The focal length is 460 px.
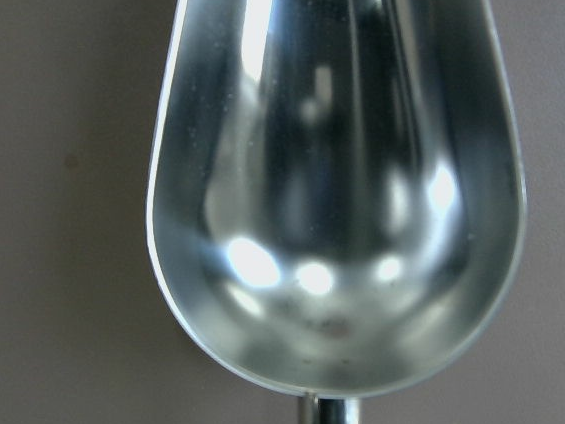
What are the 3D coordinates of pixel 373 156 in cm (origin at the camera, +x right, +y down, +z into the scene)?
(2.9, -1.8, 14.7)

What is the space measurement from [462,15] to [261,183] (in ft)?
0.265

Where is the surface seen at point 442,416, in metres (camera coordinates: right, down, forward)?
(0.062, 0.079, 0.176)

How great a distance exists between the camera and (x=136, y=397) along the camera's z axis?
0.178 m

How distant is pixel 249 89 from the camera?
0.463 feet

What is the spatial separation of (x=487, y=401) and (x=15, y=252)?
0.186 metres

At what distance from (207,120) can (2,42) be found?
81 mm

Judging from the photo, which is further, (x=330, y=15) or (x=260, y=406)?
(x=260, y=406)

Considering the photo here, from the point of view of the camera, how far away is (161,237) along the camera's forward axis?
0.434ft

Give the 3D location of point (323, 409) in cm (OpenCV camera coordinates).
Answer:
(1.0, 5.0, 11.6)

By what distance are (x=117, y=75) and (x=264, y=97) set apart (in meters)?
0.054

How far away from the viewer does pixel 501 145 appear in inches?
5.80

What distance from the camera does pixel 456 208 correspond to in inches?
5.80

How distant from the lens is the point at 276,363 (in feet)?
0.424

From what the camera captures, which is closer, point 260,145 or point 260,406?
point 260,145

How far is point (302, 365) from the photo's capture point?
0.128 meters

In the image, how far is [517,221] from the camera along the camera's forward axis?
148 mm

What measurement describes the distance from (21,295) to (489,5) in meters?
0.190

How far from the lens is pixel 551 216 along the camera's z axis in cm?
16.3

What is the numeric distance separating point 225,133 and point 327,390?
3.11 inches
